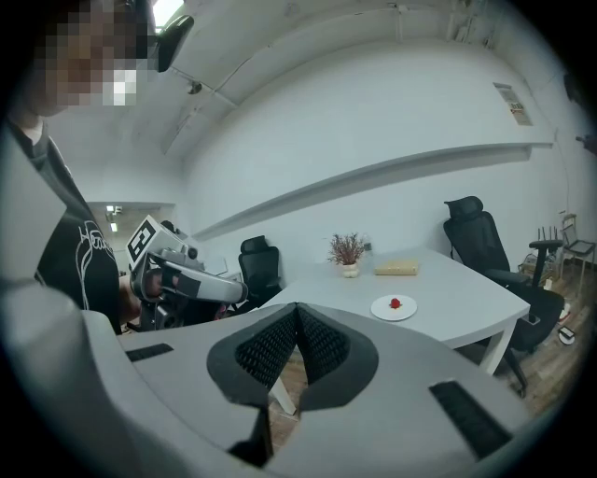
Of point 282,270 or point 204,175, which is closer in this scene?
point 282,270

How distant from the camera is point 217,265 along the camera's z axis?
6.236 feet

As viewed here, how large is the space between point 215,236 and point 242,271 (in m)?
0.93

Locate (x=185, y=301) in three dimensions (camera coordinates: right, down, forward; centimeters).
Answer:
(-14.5, 8.3, 14.3)

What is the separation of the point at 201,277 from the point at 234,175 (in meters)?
1.79

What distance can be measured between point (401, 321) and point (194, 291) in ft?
1.62

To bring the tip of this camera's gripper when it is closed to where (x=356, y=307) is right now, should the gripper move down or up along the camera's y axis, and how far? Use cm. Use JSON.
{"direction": "down", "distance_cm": 21.3}

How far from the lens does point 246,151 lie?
1469 millimetres

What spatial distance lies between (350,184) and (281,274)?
3.948ft

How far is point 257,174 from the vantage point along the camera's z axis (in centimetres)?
142.7

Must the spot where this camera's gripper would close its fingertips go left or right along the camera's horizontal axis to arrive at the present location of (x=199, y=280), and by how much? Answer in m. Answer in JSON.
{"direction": "left", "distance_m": 0.102}

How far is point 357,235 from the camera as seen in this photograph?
1.21 meters

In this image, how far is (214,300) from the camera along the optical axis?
13.6 centimetres

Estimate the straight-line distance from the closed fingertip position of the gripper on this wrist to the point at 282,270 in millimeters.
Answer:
1534

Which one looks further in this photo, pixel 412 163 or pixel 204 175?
pixel 204 175

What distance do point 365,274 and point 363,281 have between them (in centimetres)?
9.6

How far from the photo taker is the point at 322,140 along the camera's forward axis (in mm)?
1102

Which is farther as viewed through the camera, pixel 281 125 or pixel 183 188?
pixel 183 188

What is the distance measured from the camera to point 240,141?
1498mm

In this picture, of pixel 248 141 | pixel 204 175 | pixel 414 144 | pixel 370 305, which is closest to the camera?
pixel 370 305

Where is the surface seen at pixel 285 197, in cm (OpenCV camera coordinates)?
(-12.8, -40.5, 141.0)

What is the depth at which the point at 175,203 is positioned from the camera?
2076 millimetres

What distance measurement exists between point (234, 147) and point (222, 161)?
0.28 m

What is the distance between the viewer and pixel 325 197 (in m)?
1.29

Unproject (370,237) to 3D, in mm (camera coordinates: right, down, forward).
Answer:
(639, 6, 1163)

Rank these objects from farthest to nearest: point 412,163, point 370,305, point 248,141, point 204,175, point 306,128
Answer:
point 204,175
point 248,141
point 306,128
point 412,163
point 370,305

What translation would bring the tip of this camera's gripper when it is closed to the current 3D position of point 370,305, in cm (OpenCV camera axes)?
(27.5, 20.3, 35.2)
